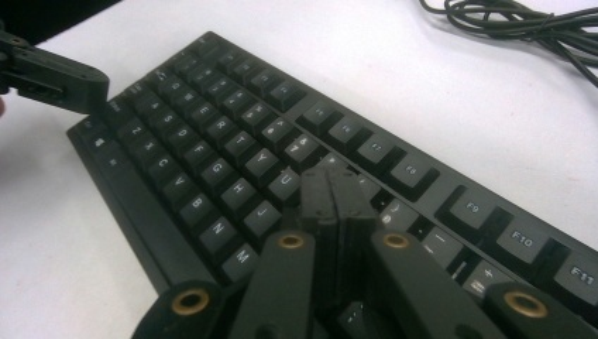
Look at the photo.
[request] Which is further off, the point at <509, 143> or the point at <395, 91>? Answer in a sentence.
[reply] Of the point at <509, 143> and the point at <395, 91>, the one with the larger depth is the point at <395, 91>.
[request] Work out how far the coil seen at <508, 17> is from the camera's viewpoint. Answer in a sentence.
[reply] The distance between the lens and the coil seen at <508, 17> is 20.0 cm.
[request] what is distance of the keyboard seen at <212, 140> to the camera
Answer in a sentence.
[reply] Seen from the camera, the keyboard seen at <212, 140> lies at a depth of 17.2 cm.
